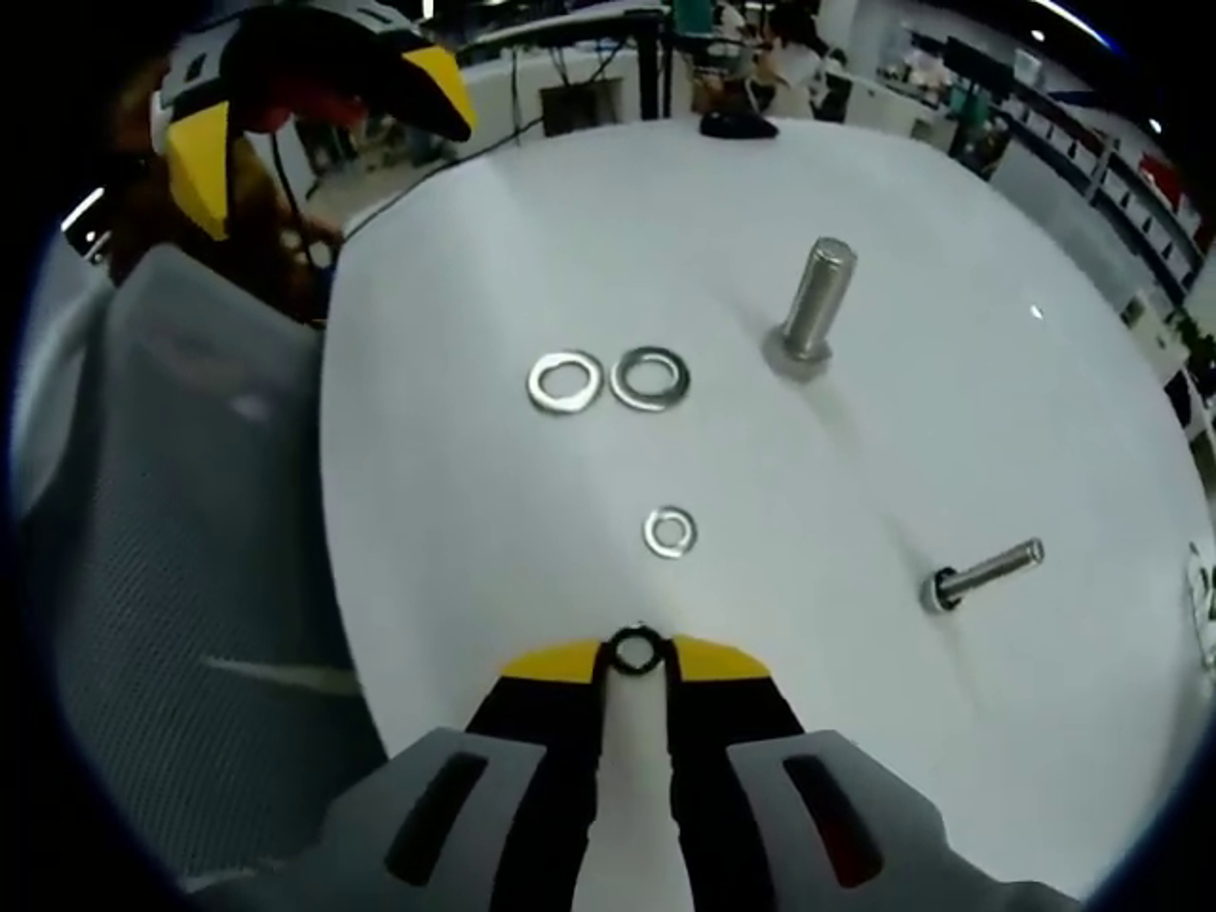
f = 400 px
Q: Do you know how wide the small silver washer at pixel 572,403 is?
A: 0.035 m
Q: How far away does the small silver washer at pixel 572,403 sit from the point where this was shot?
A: 0.175 m
